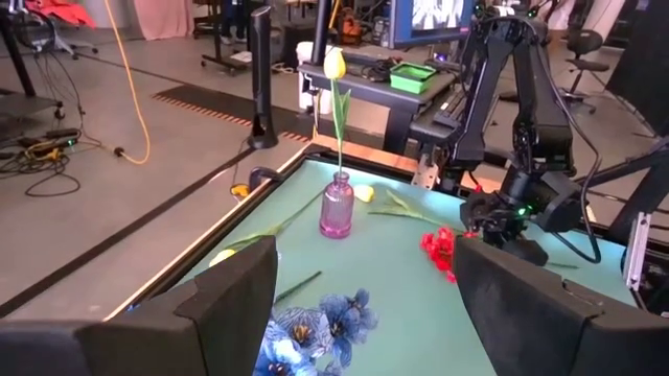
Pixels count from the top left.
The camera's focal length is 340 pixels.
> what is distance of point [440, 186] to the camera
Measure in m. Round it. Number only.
0.8
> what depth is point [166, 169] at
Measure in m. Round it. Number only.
2.4
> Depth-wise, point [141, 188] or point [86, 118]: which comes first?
point [141, 188]
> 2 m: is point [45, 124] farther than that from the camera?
yes
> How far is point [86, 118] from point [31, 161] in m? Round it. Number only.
0.7
